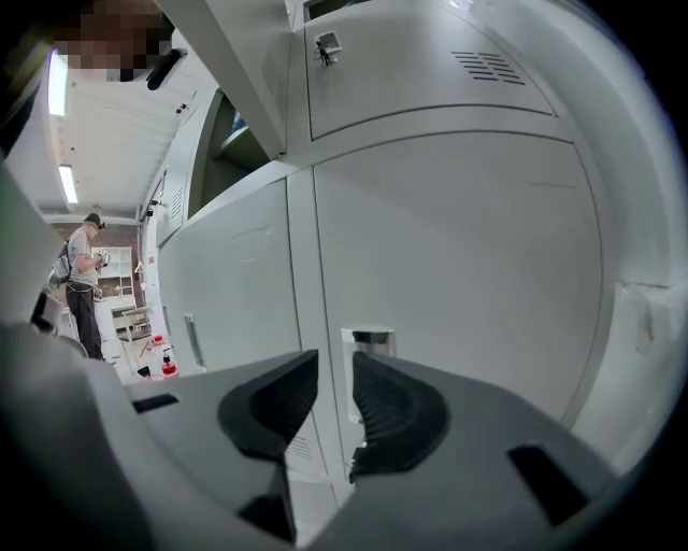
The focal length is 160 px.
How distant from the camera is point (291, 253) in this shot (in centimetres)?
14.7

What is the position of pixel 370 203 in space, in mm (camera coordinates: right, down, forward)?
(25, -55, 118)

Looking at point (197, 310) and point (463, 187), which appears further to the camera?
point (197, 310)

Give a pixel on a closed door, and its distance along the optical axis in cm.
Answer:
(453, 249), 9.9 cm

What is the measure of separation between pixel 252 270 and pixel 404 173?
170 millimetres

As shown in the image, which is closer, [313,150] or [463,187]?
[463,187]

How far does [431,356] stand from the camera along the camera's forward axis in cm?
10.7

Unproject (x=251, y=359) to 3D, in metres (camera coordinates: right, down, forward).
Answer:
(-0.108, 0.106, 0.175)

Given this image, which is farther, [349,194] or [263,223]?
[263,223]

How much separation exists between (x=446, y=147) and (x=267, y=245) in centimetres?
18.1

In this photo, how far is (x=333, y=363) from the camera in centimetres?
13.8

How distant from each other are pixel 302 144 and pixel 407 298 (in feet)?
0.571

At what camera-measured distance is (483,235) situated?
0.296ft

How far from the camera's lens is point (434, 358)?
106mm

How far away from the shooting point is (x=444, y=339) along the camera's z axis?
0.103 m

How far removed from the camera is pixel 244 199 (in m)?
0.167

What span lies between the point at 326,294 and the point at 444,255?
0.315 feet

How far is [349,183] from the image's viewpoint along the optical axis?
0.123 m
